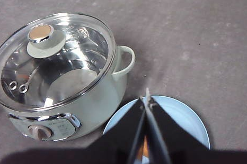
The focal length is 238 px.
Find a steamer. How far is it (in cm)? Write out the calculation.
Position in the image: (63, 106)
Endpoints: (9, 117), (112, 35)
Size in the image = √((112 − 9)² + (117 − 35)²) = 132 px
True size ≈ 22.9 cm
Distance = focal length × true size / size in the image = 238 × 22.9 / 132 = 41.3 cm
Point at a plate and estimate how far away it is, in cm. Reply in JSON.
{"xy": [187, 121], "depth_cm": 47.4}
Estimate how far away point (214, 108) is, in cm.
49.6
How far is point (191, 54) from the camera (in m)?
0.597
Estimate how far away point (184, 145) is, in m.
0.082
